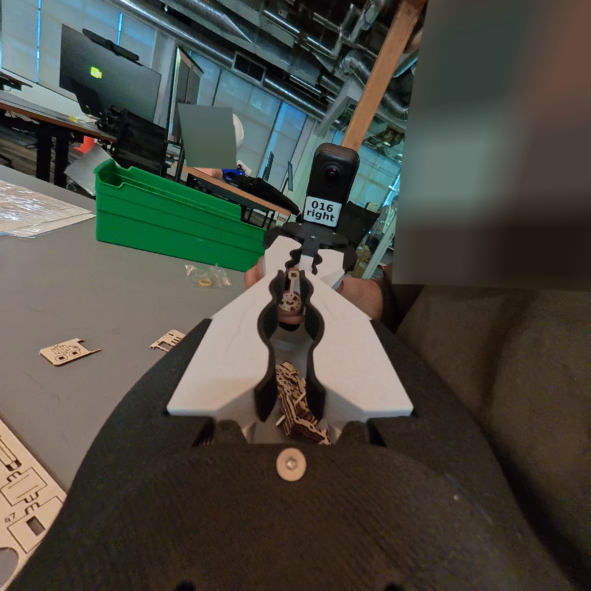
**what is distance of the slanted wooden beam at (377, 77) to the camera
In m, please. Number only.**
2.348

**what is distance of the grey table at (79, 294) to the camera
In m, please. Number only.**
0.269

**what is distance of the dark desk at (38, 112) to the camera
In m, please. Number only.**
1.784

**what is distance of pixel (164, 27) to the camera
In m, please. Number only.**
4.595

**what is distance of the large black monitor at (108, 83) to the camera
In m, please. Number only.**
4.238

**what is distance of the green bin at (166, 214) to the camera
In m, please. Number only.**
0.407

